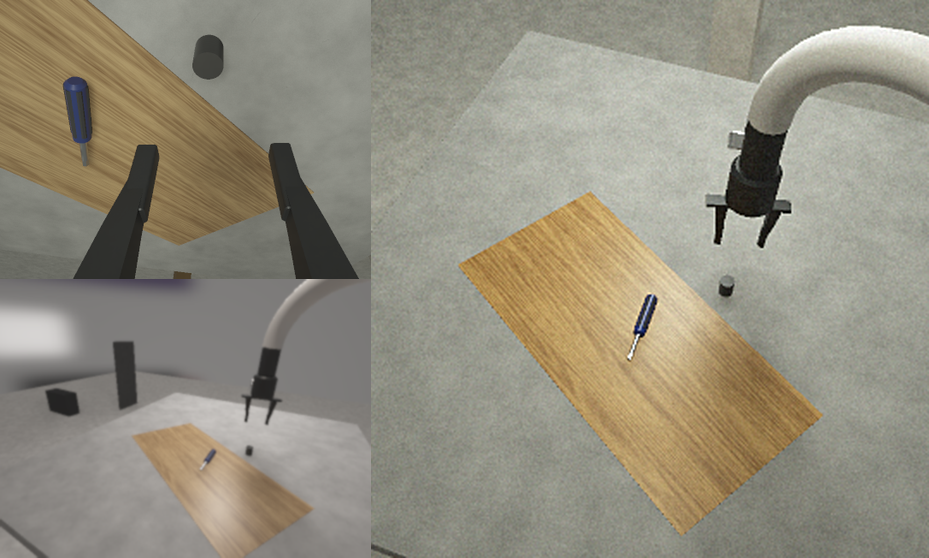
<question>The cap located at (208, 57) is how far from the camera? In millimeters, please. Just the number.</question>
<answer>181</answer>
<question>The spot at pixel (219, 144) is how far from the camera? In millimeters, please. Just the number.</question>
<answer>282</answer>
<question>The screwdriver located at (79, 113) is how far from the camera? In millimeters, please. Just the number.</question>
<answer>245</answer>
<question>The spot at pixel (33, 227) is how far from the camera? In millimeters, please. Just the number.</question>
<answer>474</answer>
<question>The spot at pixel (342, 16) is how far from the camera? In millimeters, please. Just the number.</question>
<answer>173</answer>
